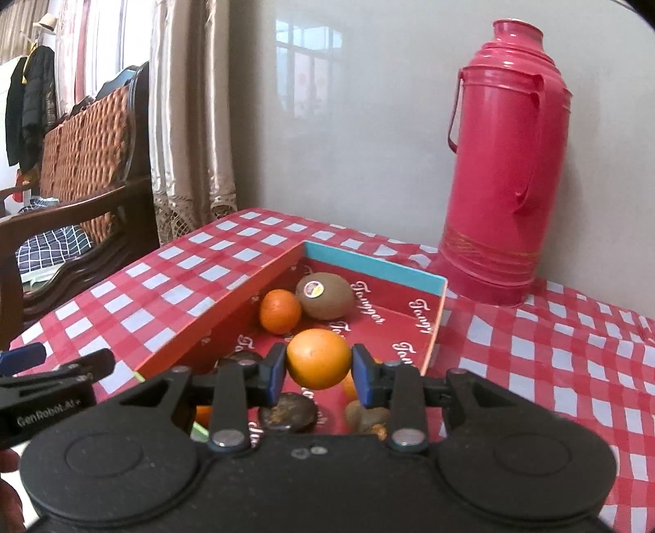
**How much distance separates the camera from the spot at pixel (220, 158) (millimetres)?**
The spot at pixel (220, 158) sits about 592 millimetres away.

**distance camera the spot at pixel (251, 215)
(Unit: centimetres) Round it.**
Roughly 58 centimetres.

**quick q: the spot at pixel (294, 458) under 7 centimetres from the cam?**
yes

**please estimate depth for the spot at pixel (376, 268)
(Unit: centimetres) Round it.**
It's 32 centimetres away.

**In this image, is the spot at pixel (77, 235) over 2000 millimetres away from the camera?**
no

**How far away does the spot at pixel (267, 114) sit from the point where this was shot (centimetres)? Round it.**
It's about 57 centimetres away.

